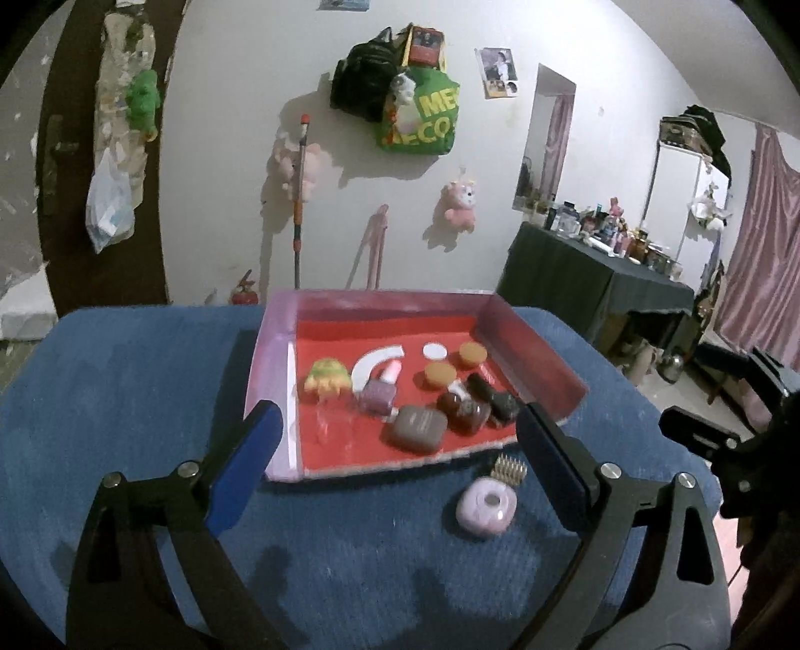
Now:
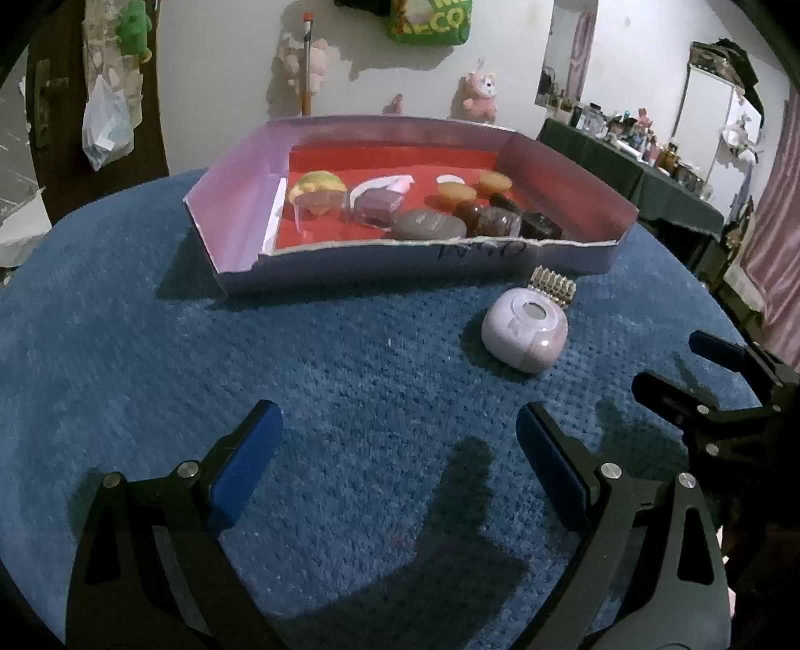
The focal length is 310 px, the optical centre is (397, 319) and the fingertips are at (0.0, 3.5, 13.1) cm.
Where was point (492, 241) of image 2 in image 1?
[466, 453]
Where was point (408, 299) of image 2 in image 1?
[405, 487]
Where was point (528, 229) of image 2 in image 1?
[496, 412]
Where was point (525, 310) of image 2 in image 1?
[485, 501]
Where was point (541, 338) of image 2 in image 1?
[494, 519]
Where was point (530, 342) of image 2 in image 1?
[486, 523]
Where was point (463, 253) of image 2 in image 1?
[445, 462]
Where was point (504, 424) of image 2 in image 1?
[469, 570]
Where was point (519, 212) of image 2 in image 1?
[491, 397]
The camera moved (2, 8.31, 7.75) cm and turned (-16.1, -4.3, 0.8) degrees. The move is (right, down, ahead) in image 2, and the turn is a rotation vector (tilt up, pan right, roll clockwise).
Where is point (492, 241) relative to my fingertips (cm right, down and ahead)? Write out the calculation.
Same point in image 1: (466, 453)
Lens distortion: too large to triangulate
Depth by eye ≈ 16.6 cm
Right of the camera ≈ 5.4 cm
Down from the camera ≈ -4.4 cm
Offset = (right, down, depth) - fingertips = (5.4, -4.4, 16.6) - (0.0, 3.5, 13.1) = (5.4, -7.9, 3.5) cm
Between the fingers? no
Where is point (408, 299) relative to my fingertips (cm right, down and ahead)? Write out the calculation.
Same point in image 1: (405, 487)
Lens distortion: too large to triangulate
Depth by eye ≈ 18.2 cm
Right of the camera = (x - centre x) × depth / focal length = (408 - 397) × 18.2 / 310 = 0.6 cm
Down from the camera = (y - centre y) × depth / focal length = (299 - 319) × 18.2 / 310 = -1.2 cm
Offset = (right, down, depth) - fingertips = (0.6, -1.2, 18.2) - (0.0, 3.5, 13.1) = (0.6, -4.7, 5.1) cm
Between the fingers? no
